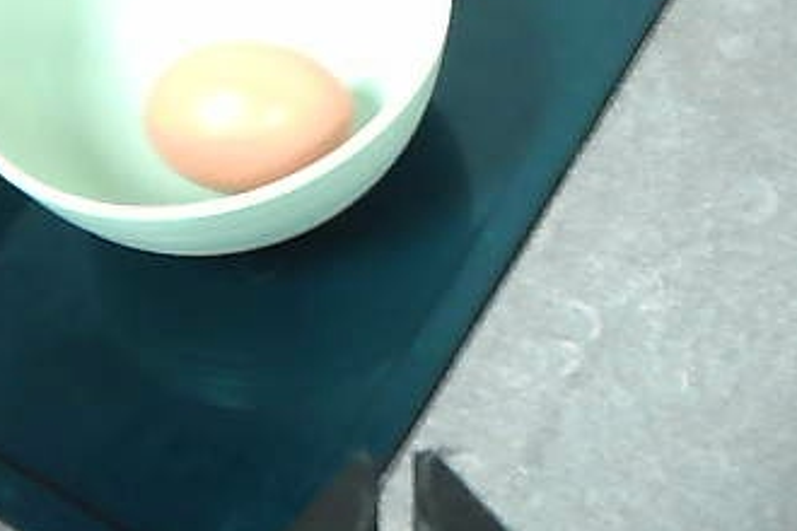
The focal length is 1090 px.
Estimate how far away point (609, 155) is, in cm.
32.0
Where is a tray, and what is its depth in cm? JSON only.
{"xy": [138, 406], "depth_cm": 29.2}
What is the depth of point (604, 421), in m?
0.279
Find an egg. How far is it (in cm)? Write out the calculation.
Pixel: (240, 112)
Endpoints: (159, 153), (325, 70)
Size in the image = √((325 − 159)² + (153 − 70)²) = 186 px
Real size ≈ 5.1 cm
Depth = focal length × real size / size in the image = 1090 × 5.1 / 186 = 29.9 cm
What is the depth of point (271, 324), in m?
0.301
